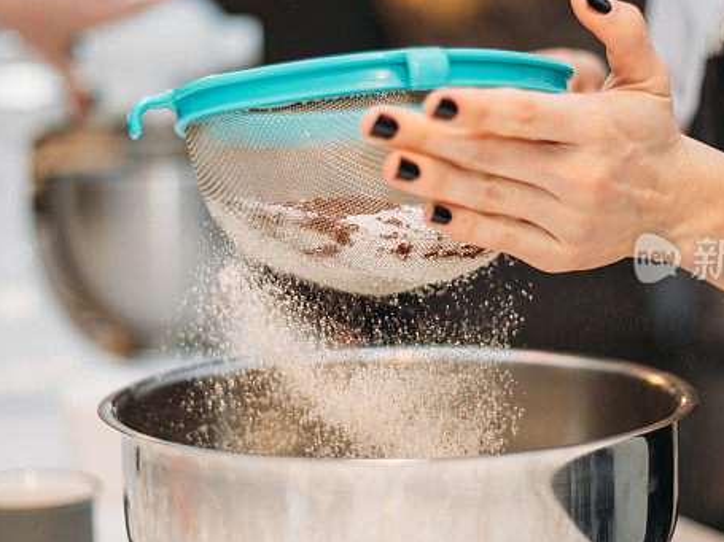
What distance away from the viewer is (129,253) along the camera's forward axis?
123 cm

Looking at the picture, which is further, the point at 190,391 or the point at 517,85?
the point at 190,391

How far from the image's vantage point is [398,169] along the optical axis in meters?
0.45

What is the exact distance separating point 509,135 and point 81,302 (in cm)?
110

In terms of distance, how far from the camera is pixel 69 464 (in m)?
0.97

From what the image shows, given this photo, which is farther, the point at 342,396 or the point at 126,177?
the point at 126,177

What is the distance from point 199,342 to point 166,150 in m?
0.78

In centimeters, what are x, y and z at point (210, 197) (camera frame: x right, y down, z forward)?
(-8, -4, 60)

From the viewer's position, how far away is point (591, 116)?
448 mm

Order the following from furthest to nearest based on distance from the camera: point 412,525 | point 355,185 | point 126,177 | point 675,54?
point 126,177
point 675,54
point 355,185
point 412,525

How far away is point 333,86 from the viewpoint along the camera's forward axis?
468mm

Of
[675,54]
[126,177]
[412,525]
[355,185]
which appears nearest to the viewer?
[412,525]

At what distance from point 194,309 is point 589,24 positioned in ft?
0.95

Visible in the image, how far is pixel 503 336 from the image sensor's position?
64 centimetres

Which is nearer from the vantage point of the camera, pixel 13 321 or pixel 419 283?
pixel 419 283

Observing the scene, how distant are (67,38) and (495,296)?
737 mm

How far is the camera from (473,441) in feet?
2.15

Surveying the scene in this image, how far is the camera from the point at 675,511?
20.3 inches

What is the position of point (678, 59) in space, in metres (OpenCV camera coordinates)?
(0.24, -0.16, 0.86)

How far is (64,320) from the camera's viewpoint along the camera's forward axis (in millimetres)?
1275

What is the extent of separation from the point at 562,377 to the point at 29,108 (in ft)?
2.52

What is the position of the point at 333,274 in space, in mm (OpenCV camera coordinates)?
(-15, 2, 599)

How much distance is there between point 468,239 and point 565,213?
0.04m
